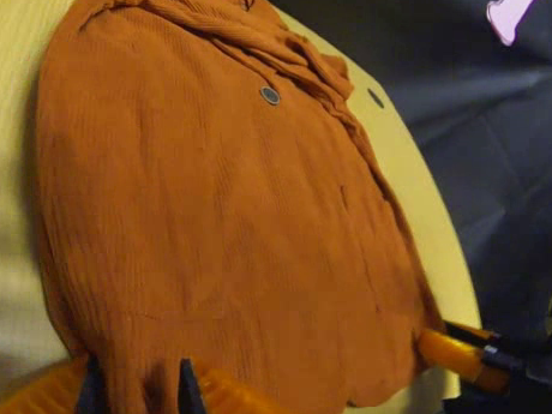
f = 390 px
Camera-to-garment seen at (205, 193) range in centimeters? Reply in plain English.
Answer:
The garment seen at (205, 193) lies at roughly 21.3cm from the camera.
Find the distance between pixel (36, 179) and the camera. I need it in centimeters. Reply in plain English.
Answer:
Pixel (36, 179) appears at a camera distance of 14.2cm.
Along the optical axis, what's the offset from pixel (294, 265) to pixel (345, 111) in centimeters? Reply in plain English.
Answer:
Compared with pixel (294, 265), pixel (345, 111) is farther from the lens by 25.2cm.
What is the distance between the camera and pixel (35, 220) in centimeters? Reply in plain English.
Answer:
The distance from the camera to pixel (35, 220) comes out to 13.3cm.
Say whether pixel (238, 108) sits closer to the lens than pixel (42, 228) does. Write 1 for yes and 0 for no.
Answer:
0
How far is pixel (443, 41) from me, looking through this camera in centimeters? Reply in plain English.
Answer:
The estimated depth of pixel (443, 41) from the camera is 77.6cm.
